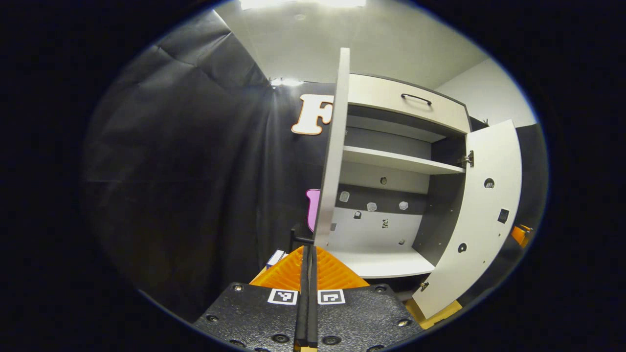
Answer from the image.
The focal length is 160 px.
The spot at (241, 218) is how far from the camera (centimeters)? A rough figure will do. 72 centimeters
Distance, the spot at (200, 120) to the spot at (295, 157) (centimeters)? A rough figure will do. 54 centimeters
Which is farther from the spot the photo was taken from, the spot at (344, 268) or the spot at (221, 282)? the spot at (221, 282)
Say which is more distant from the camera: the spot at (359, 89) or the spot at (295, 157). the spot at (295, 157)
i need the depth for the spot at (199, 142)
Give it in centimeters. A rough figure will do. 38 centimeters
